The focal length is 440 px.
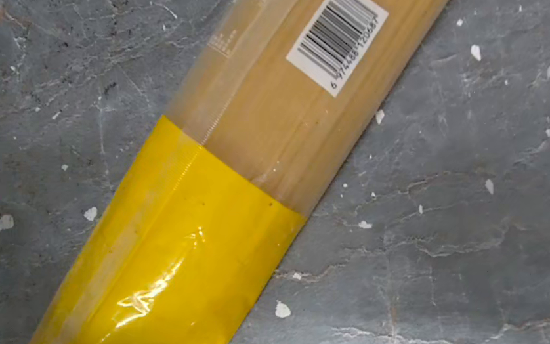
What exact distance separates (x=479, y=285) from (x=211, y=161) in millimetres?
122

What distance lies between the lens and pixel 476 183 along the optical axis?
182mm

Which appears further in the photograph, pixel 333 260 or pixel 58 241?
pixel 58 241

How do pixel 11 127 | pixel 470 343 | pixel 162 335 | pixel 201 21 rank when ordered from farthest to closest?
1. pixel 11 127
2. pixel 201 21
3. pixel 162 335
4. pixel 470 343

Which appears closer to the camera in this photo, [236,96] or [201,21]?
[236,96]

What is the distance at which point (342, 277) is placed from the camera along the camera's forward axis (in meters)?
0.200

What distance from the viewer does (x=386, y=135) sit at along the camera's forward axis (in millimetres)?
202

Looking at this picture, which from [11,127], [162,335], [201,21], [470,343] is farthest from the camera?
[11,127]

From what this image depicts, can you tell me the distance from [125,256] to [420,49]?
0.150 m

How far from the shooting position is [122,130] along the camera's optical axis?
10.14 inches

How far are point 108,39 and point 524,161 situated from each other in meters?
0.214

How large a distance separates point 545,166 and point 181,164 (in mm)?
152

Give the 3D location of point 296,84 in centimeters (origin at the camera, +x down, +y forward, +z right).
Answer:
(-3.1, 18.7, 1.0)

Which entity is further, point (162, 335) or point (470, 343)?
point (162, 335)

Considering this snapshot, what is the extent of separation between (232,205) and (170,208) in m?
0.024

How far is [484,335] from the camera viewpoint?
0.560 ft

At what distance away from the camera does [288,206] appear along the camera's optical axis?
19.3cm

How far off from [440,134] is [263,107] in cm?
7.7

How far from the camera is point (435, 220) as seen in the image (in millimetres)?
187

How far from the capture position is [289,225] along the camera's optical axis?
19.8cm

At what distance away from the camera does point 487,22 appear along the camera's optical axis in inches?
7.53

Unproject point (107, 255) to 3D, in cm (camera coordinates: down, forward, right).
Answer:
(3.3, 20.0, -6.4)

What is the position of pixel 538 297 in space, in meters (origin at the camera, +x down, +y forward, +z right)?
(0.049, 0.164, 0.112)
